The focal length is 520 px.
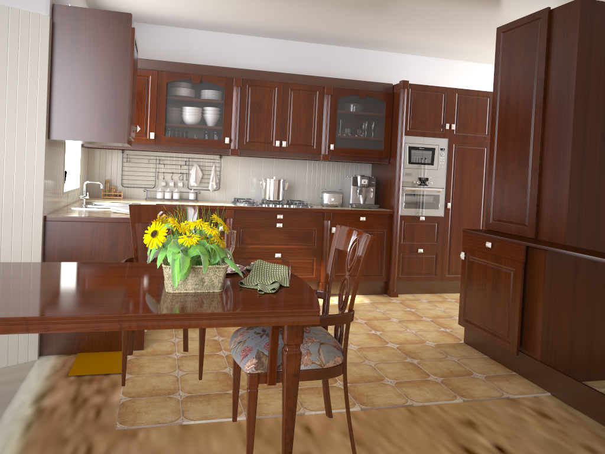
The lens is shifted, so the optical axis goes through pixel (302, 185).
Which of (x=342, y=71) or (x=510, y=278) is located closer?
(x=510, y=278)

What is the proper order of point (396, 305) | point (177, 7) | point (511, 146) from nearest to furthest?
point (511, 146)
point (177, 7)
point (396, 305)

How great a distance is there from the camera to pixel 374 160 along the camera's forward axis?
199 inches

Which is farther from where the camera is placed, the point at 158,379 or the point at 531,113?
the point at 531,113

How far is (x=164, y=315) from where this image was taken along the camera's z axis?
1.35m

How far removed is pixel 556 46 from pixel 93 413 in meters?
3.16

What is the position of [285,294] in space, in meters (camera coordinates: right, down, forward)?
(-0.05, 0.34, 1.63)

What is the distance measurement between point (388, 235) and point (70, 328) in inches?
155

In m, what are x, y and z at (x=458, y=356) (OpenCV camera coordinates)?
(1.00, 1.10, 3.37)

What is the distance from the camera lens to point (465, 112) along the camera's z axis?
5137 mm

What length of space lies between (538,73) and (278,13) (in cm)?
214

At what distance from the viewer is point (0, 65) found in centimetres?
277

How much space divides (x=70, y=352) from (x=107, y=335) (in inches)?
8.7

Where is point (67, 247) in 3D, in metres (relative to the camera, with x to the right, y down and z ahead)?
(-1.38, 0.37, 3.06)

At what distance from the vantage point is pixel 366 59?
5.46 meters

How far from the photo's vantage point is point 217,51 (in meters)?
5.05

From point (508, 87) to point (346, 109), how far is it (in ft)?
5.74

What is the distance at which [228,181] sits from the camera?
5125 millimetres

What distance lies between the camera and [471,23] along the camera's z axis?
14.4ft

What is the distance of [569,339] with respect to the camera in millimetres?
2994

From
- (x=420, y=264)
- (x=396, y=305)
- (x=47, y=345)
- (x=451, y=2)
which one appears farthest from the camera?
(x=420, y=264)

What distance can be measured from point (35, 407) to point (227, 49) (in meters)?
3.58

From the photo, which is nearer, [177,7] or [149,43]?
[177,7]
